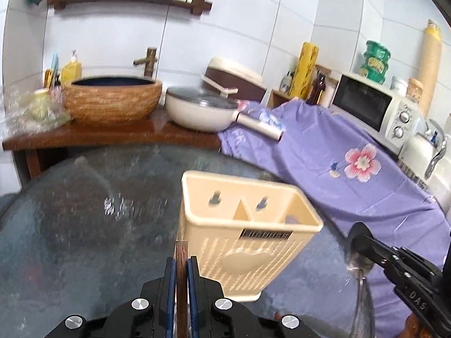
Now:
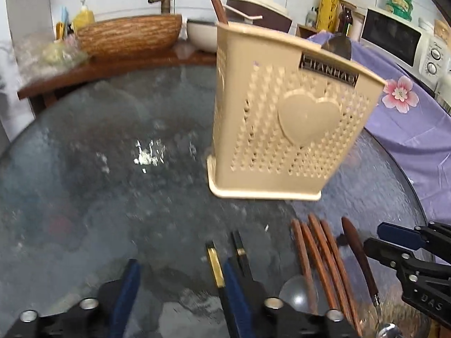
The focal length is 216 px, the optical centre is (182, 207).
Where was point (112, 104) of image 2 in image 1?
[91, 191]
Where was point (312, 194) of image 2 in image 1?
[252, 295]
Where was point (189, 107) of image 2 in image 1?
[158, 205]
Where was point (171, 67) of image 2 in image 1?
[145, 146]
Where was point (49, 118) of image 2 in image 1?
[34, 195]
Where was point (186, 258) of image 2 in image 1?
out of view
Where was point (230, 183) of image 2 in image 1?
hidden
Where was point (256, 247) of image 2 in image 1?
out of view
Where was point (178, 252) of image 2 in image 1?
out of view
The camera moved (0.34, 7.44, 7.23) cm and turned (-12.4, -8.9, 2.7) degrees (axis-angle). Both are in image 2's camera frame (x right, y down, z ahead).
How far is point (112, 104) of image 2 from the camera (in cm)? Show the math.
In image 1: (91, 191)
Lens distortion: too large to triangulate
Depth ≈ 35.0 cm
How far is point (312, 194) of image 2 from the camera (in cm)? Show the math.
In image 1: (252, 295)
Lens distortion: too large to triangulate
Depth ≈ 21.0 cm
